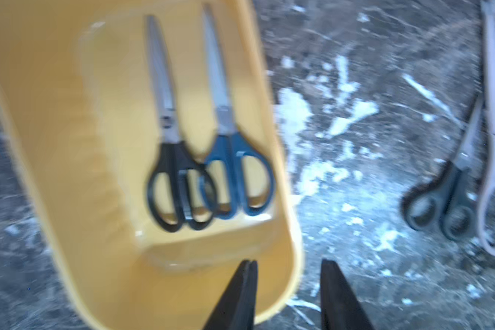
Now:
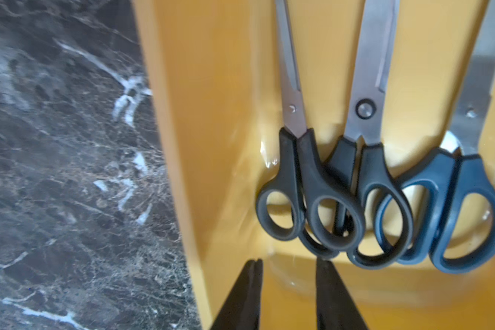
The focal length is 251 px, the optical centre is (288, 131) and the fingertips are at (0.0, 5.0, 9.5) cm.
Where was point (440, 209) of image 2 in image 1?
[230, 172]
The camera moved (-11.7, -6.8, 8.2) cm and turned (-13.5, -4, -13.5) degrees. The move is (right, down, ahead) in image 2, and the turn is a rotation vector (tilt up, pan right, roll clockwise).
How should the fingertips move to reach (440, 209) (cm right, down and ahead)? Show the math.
In image 1: (230, 172)
Lens distortion: small
Without the rotation = (230, 172) rotated by (13.5, 4, 13.5) degrees = (247, 100)
Disparity in x = 247 − 440 = -193 px
Pixels from centre = 247 − 288 = -41 px
Depth = (focal length × move right − pixels from centre × move ahead) / disparity = (251 × (-11.7) − (-41) × 8.2) / (-193) = (-2936.7 − (-336.2)) / (-193) = -2600.5 / (-193) = 13.5 cm
Right of the camera ≈ 8.2 cm
Down from the camera ≈ 3.9 cm
Offset = (right, down, depth) − fingertips = (8.2, 3.9, 13.5) − (0.0, 5.0, 9.5) = (8.2, -1.1, 4.0) cm
Between the fingers? no
